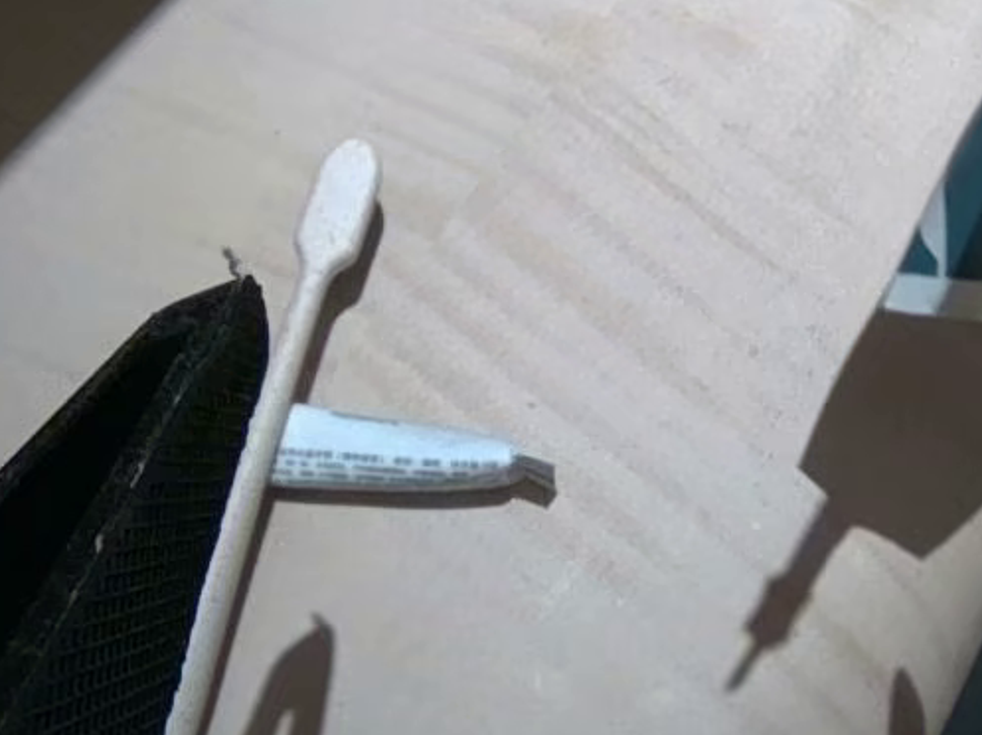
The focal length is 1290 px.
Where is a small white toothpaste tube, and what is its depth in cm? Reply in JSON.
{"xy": [350, 451], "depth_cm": 21.7}
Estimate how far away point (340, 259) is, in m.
0.226
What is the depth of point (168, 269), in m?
0.240
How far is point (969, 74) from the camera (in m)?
0.280
